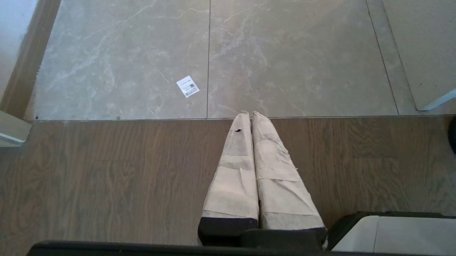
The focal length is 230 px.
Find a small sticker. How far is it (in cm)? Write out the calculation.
Position in the image: (187, 85)
Endpoints: (182, 78), (193, 94)
Apparent span = √((193 − 182)² + (94 − 78)²) = 19 px
Real span ≈ 6.9 cm
Distance from the camera = focal length × real span / apparent span = 230 × 6.9 / 19 = 83.5 cm
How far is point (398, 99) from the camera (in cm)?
75.9
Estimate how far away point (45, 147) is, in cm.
72.1
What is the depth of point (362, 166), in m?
0.687
